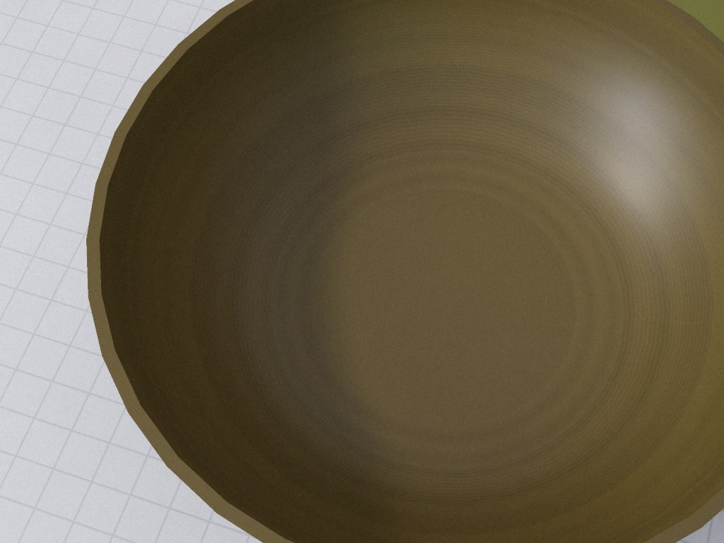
Guess how far the point at (527, 4) is from the lens.
(A) 0.457 m (B) 0.189 m (C) 0.294 m
Answer:
C
distance the point at (501, 183) and the bowl near (425, 269)
(A) 0.034 m (B) 0.054 m (C) 0.085 m (D) 0.134 m
Answer:
A
How far is the point at (553, 327) from the point at (329, 302)?
(A) 0.059 m (B) 0.028 m
Answer:
A
the point at (501, 183) further from lens than the point at (309, 464)
(A) Yes (B) No
Answer:
A
What's the range from the camera to the bowl near (425, 269)?
(A) 0.874 m (B) 1.506 m (C) 0.507 m (D) 0.294 m
Answer:
D
Estimate the camera's range to the point at (329, 302).
(A) 0.114 m (B) 0.181 m (C) 0.464 m (D) 0.290 m
Answer:
D
Let me know the depth of the point at (553, 327).
(A) 0.442 m (B) 0.286 m
Answer:
B
